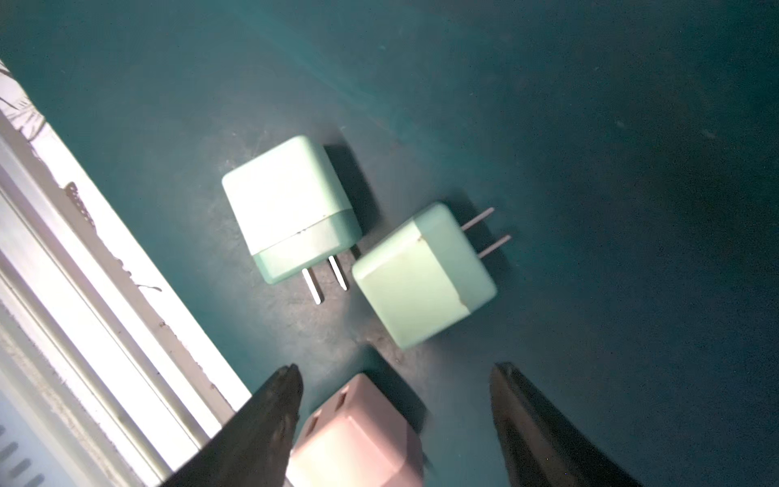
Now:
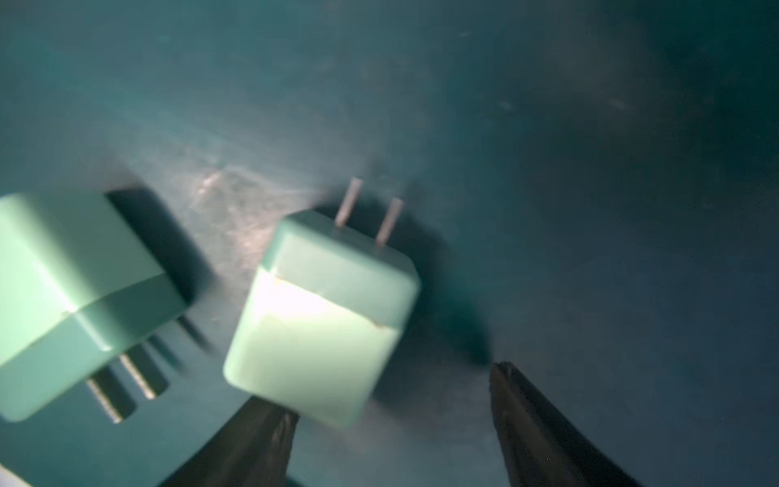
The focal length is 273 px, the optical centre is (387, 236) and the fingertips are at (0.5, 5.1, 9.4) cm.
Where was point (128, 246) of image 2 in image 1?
[342, 184]
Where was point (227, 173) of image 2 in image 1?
[404, 149]
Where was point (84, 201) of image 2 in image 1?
[321, 149]
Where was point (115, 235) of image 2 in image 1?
[337, 175]
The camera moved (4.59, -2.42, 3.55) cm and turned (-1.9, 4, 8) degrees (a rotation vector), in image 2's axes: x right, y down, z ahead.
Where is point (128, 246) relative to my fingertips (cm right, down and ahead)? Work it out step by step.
Same point in image 1: (342, 184)
Lens distortion: small
Without the rotation = (342, 184) rotated by (1.9, -4, -8) degrees = (314, 182)
Disparity in x = 314 - 128 = 186 px
Pixels from centre = 314 - 387 = -73 px
Depth = (focal length · move right - pixels from centre · move ahead) / disparity = (273 · 4.59 - (-73) · 3.55) / 186 = (1253.07 - (-259.15)) / 186 = 1512.22 / 186 = 8.1 cm
Right of the camera = (x - centre x) · depth / focal length = (128 - 387) · 8.1 / 273 = -7.7 cm
Down from the camera = (y - centre y) · depth / focal length = (246 - 236) · 8.1 / 273 = 0.3 cm
From the fingertips = (right, down, depth) - fingertips = (-7.7, 0.3, 8.1) - (0.5, 5.1, 9.4) = (-8.2, -4.8, -1.3) cm
Between the fingers? no
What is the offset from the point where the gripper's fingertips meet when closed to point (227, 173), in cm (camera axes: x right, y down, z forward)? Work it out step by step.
Same point in image 1: (404, 149)
Lens distortion: small
Without the rotation = (404, 149) rotated by (1.9, -4, -8) degrees = (372, 139)
Disparity in x = 372 - 227 = 145 px
Pixels from centre = 372 - 387 = -15 px
Depth = (focal length · move right - pixels from centre · move ahead) / disparity = (273 · 4.59 - (-15) · 3.55) / 145 = (1253.07 - (-53.25)) / 145 = 1306.32 / 145 = 9.0 cm
Right of the camera ≈ -5.3 cm
Down from the camera ≈ -1.9 cm
From the fingertips = (right, down, depth) - fingertips = (-5.3, -1.9, 9.0) - (0.5, 5.1, 9.4) = (-5.8, -7.0, -0.4) cm
Between the fingers? no
